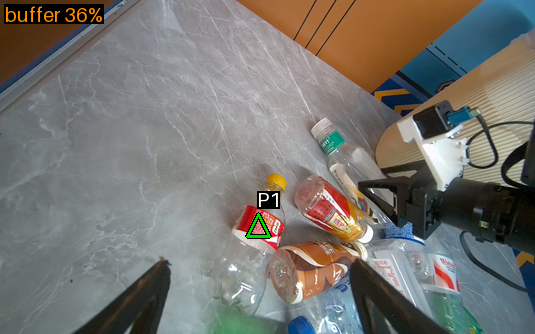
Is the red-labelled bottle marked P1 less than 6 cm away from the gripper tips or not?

No

